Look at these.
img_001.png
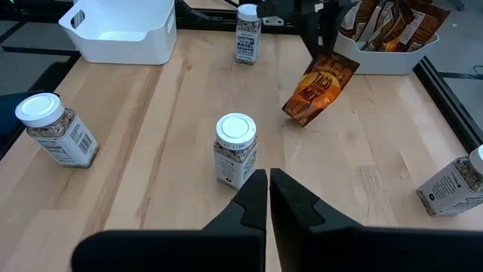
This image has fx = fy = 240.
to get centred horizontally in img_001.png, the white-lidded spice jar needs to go right.
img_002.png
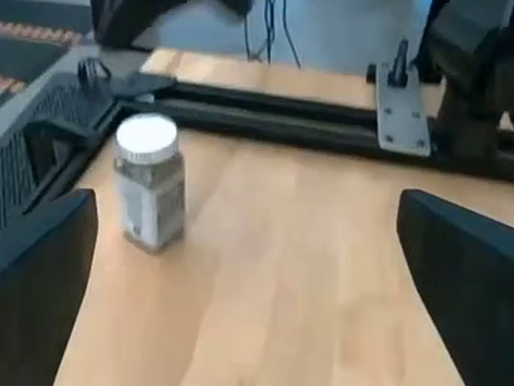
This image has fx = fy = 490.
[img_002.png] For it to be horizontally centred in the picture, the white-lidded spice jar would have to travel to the right.
